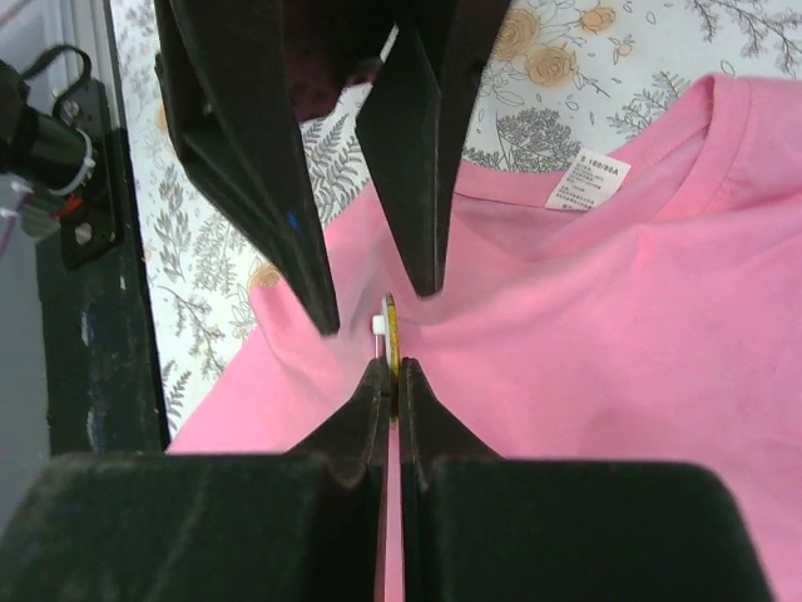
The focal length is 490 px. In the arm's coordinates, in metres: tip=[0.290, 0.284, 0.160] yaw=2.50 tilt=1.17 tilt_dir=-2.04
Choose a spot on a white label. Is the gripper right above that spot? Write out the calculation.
White label: at (594, 176)
Where the gripper would land: (489, 401)
Offset right in the image ~ 0.065 m
Offset up in the image ~ 0.125 m
Image right, in the arm's axes = (cos(yaw), sin(yaw)) = (cos(2.50), sin(2.50)) = (-0.801, 0.598)
Image up, in the arm's axes = (-sin(yaw), cos(yaw)) = (-0.598, -0.801)
Move = offset right * image right + offset up * image up = 0.065 * (-0.801, 0.598) + 0.125 * (-0.598, -0.801) = (-0.127, -0.061) m
Target = tip + move = (0.290, 0.284) + (-0.127, -0.061) = (0.163, 0.223) m
Distance to move = sqrt((-0.127)**2 + (-0.061)**2) = 0.141 m
Lined up (within 0.02 m)? 0.141 >= 0.02, so no
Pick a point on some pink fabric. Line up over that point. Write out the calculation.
Pink fabric: at (628, 329)
Where the gripper would land: (489, 401)
Offset right in the image ~ 0.074 m
Offset up in the image ~ 0.035 m
Image right, in the arm's axes = (cos(yaw), sin(yaw)) = (cos(2.50), sin(2.50)) = (-0.801, 0.598)
Image up, in the arm's axes = (-sin(yaw), cos(yaw)) = (-0.598, -0.801)
Move = offset right * image right + offset up * image up = 0.074 * (-0.801, 0.598) + 0.035 * (-0.598, -0.801) = (-0.080, 0.016) m
Target = tip + move = (0.290, 0.284) + (-0.080, 0.016) = (0.210, 0.300) m
Distance to move = sqrt((-0.080)**2 + 0.016**2) = 0.082 m
Lined up already (within 0.02 m)? 0.082 >= 0.02, so no
